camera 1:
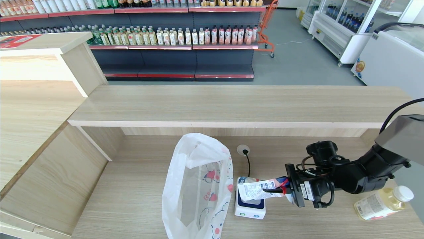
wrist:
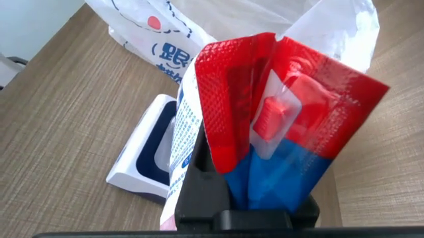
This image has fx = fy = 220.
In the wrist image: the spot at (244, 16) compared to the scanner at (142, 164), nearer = The scanner at (142, 164).
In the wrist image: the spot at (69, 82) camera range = 22 centimetres.
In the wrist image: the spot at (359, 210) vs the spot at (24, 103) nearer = The spot at (24, 103).
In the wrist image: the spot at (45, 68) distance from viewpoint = 21 centimetres.
